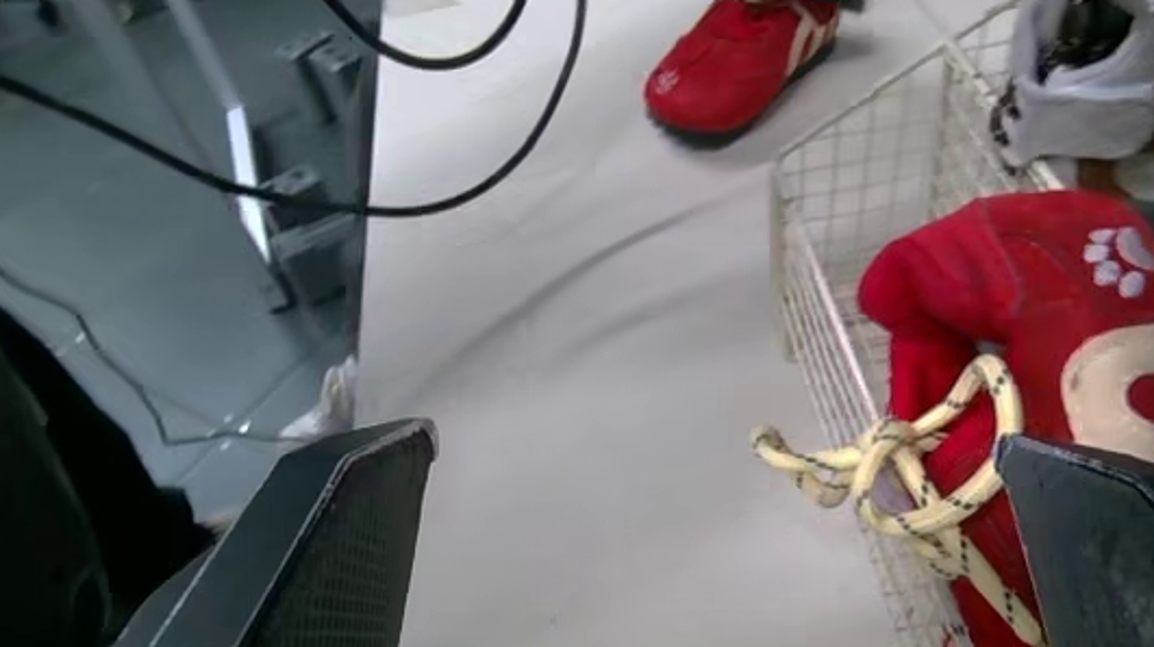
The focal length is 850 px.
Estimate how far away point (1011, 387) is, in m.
0.164
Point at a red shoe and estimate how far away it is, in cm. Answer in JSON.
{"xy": [759, 37], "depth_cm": 47.7}
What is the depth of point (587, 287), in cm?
43.7
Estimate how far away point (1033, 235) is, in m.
0.177
